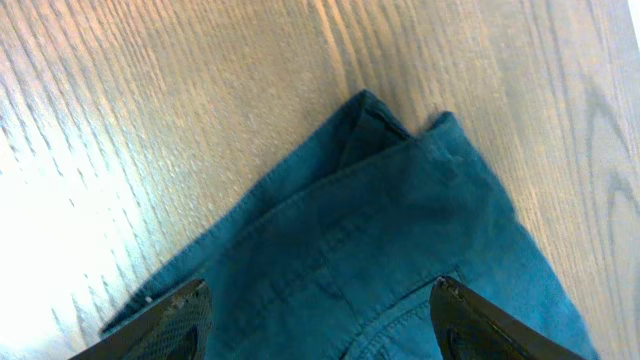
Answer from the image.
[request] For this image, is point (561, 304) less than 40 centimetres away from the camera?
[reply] Yes.
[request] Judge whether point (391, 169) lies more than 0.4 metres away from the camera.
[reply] No.
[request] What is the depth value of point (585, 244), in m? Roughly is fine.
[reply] Approximately 0.30 metres.
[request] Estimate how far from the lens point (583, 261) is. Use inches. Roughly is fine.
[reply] Approximately 12 inches.
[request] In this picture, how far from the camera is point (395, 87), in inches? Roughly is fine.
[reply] 9 inches or so.
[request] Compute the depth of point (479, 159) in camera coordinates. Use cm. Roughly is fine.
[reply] Depth: 25 centimetres.
